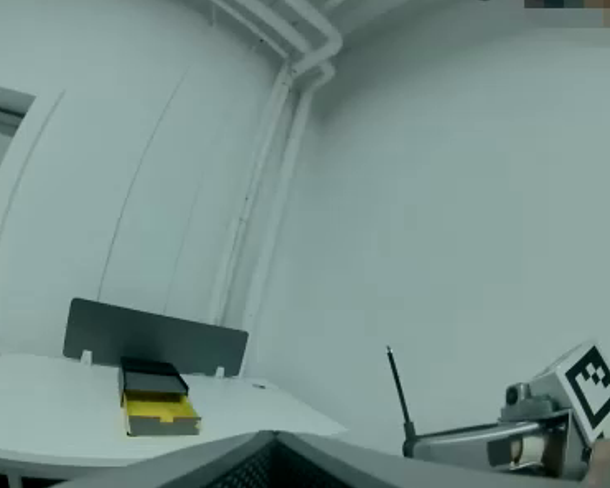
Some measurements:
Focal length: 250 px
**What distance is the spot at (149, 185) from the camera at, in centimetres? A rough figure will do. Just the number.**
104

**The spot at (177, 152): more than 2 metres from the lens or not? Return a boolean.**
False

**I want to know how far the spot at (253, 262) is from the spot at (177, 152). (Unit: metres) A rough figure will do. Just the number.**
0.70

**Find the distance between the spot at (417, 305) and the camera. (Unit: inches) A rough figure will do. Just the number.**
37

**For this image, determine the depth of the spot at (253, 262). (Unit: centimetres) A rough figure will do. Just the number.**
138

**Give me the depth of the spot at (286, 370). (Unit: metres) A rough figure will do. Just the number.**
1.21

